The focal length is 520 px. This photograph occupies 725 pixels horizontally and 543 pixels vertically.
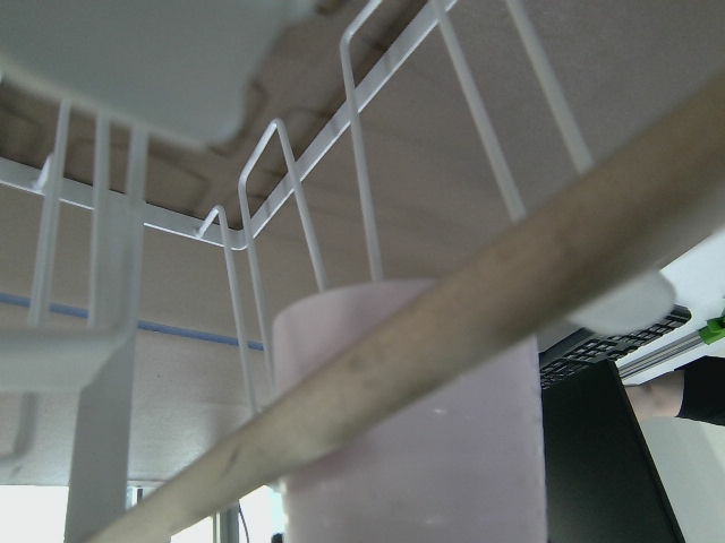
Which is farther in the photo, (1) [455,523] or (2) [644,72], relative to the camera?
(2) [644,72]

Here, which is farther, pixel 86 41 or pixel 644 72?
pixel 644 72

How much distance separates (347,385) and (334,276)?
28.2 centimetres

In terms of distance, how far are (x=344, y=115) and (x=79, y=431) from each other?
0.558 ft

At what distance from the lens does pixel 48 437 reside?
0.51 m

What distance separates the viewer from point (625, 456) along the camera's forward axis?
45.2cm

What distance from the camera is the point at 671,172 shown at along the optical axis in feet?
0.21

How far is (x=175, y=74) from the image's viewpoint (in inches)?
2.77

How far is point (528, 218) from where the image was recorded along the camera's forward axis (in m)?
0.07

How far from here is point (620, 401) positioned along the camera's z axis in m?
0.47

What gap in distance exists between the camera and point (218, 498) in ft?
0.37

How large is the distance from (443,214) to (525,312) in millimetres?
265

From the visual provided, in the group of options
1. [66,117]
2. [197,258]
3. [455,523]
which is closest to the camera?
[455,523]

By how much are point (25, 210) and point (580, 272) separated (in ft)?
0.93

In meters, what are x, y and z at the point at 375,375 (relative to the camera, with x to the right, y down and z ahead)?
(0.002, 0.016, 0.077)

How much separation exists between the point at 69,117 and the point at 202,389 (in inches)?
12.03

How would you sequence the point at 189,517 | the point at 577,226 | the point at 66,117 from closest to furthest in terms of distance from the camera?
the point at 577,226
the point at 189,517
the point at 66,117

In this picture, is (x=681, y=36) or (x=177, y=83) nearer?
(x=177, y=83)

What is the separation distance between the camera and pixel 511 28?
0.750ft

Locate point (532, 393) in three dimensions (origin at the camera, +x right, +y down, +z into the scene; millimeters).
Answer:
(39, 28, 119)

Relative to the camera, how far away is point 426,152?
0.918ft

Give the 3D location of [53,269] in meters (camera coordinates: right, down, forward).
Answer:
(-0.182, 0.000, 0.307)

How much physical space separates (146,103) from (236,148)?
0.19 m
